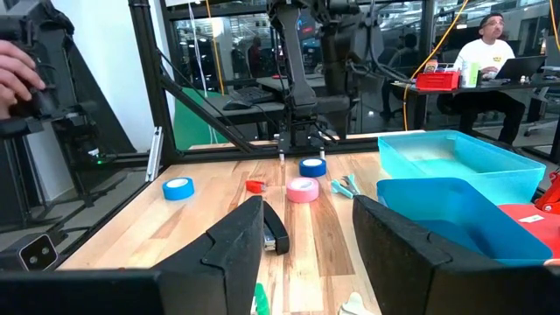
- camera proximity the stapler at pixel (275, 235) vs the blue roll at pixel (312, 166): the stapler
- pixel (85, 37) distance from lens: 2.49 meters
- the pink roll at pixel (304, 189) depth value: 0.52 meters
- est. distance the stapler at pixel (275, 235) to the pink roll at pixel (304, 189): 0.15 meters
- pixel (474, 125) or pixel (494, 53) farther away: pixel (474, 125)
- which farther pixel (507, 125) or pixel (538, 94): pixel (538, 94)
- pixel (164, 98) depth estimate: 0.69 meters
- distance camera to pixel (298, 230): 0.44 meters
